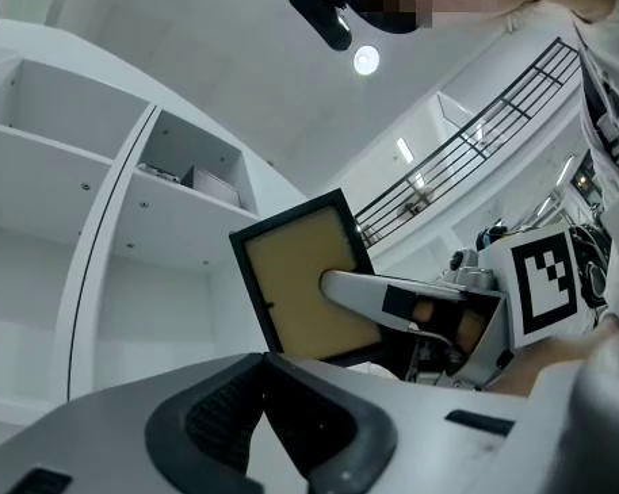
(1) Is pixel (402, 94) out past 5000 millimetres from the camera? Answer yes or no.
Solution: No
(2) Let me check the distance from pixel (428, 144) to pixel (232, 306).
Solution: 4582 millimetres
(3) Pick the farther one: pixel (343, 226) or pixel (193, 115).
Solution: Pixel (193, 115)
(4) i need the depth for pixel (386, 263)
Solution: 3785 millimetres
